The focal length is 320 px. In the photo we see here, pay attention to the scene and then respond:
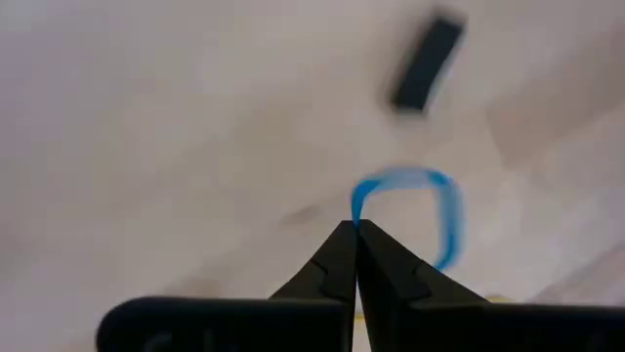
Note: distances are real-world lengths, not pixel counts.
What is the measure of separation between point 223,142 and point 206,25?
2.18 inches

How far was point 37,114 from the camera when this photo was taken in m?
0.14

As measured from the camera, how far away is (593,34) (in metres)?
0.19

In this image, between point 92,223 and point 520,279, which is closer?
point 92,223

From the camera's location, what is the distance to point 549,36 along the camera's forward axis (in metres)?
0.18

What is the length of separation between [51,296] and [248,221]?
105 millimetres

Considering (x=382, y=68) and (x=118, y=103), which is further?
(x=382, y=68)

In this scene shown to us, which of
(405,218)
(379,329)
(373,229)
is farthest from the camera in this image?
(405,218)

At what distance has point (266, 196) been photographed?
0.557 ft

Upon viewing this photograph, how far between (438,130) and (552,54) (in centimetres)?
8.4

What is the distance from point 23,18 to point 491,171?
0.25 meters

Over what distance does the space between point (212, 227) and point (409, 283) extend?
127mm

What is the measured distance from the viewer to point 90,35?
5.56 inches

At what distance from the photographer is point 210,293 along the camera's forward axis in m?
0.17

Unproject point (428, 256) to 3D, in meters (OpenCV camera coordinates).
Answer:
(0.070, 0.048, 0.196)

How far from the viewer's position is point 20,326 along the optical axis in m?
0.16

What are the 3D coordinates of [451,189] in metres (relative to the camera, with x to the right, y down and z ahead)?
(0.082, 0.006, 0.190)

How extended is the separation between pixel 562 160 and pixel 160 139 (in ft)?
0.79

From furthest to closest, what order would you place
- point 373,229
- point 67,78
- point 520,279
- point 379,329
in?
1. point 520,279
2. point 67,78
3. point 373,229
4. point 379,329

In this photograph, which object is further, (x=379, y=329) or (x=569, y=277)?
(x=569, y=277)

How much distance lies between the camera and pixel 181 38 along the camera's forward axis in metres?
0.15

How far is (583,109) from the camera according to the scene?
0.20 metres

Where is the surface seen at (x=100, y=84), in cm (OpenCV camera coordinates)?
(-10.0, -4.4, 14.5)
